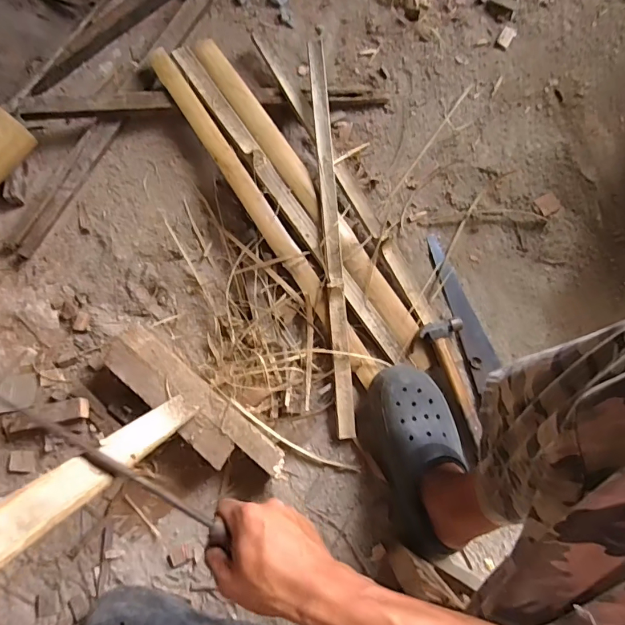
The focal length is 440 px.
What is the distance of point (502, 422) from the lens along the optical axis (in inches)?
20.22

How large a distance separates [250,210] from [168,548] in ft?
1.775

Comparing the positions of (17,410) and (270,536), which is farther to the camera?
(17,410)

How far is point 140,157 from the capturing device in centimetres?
77.6

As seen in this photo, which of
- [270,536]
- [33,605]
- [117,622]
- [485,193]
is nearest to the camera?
[270,536]

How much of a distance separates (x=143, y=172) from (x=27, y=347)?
345 millimetres

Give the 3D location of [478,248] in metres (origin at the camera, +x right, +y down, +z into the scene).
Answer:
(0.298, -0.114, 0.795)

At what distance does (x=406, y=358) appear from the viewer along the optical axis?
2.396ft

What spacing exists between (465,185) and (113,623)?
0.873 metres

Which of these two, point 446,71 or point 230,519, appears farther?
point 446,71

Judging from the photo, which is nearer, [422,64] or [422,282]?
[422,282]

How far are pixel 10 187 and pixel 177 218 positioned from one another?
0.889 feet

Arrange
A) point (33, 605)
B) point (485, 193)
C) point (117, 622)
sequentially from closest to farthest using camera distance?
point (117, 622)
point (33, 605)
point (485, 193)

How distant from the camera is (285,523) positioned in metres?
0.380

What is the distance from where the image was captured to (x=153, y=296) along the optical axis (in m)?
0.756

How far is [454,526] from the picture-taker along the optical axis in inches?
23.83

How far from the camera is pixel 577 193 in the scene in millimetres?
806

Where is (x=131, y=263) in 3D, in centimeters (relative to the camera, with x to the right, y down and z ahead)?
(-30.7, -8.3, 75.1)

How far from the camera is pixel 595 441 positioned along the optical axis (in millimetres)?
338

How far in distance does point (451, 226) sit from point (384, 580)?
1.952ft

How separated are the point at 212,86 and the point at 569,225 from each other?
680mm

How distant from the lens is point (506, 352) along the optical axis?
0.752m

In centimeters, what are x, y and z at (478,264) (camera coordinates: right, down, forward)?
(29.6, -8.6, 78.8)
